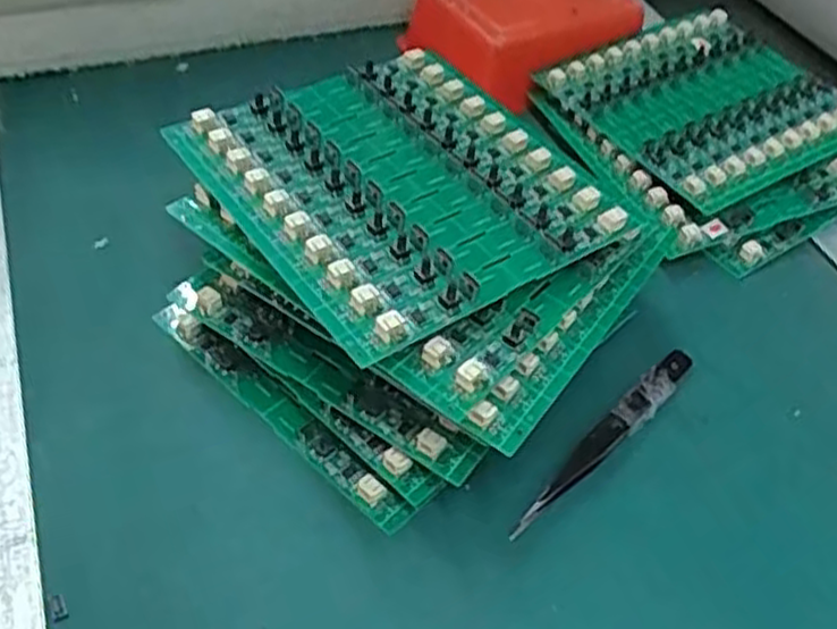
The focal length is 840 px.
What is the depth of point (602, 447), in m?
0.322
